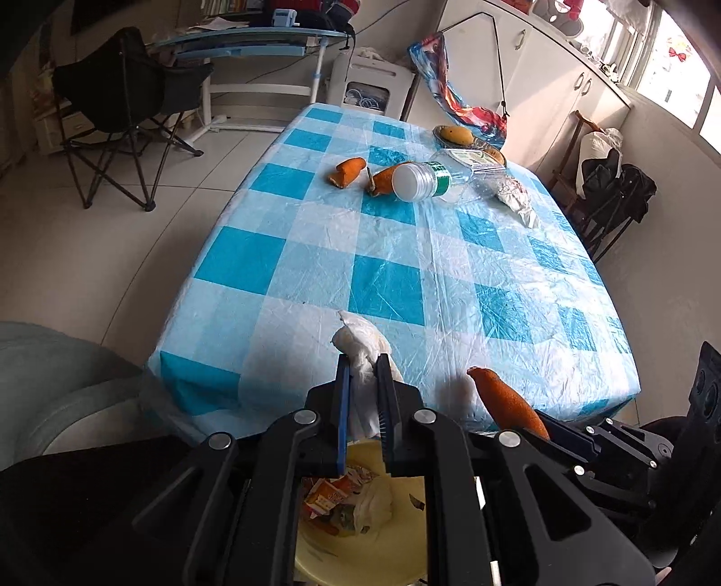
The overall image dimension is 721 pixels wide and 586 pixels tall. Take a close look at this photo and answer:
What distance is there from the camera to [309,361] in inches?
6.13

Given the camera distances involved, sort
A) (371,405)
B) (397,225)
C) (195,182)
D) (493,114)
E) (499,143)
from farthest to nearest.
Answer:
(499,143) > (493,114) > (195,182) > (397,225) > (371,405)

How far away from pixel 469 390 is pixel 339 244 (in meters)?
0.15

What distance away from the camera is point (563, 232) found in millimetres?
350

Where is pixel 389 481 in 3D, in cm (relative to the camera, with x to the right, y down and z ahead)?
(5.3, 33.3, 40.5)

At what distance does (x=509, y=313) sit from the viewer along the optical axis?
0.22 meters

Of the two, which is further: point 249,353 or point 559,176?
point 559,176

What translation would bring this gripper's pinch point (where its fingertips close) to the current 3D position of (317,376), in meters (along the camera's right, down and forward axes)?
(-0.023, 0.013, 0.021)

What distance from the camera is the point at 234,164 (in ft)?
3.26

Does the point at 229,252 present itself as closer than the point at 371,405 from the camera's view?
No

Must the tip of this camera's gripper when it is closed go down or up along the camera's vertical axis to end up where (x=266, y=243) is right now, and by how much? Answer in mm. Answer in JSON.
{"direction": "up", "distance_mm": 73}

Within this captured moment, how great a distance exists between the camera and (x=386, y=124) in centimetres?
41.9

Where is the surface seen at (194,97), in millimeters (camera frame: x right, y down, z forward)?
(-589, -702, 680)

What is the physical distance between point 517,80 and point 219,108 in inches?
62.51

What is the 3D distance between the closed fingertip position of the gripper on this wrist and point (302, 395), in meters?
0.04

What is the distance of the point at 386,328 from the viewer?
18.1cm

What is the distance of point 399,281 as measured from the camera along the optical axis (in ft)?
0.69

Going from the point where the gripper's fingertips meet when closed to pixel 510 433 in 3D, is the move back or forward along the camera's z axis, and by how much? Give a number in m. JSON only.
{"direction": "back", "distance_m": 0.065}

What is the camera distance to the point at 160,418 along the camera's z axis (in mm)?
193

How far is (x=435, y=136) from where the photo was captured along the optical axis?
41.9 cm

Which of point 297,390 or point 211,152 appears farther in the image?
point 211,152

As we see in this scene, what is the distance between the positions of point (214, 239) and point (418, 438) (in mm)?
197

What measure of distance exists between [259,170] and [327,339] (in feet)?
0.66

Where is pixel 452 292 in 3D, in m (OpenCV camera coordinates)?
(0.076, 0.000, 0.217)

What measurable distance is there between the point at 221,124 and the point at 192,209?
75.9 centimetres

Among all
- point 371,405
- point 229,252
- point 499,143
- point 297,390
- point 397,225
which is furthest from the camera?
point 499,143

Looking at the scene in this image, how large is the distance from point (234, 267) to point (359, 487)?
422 mm
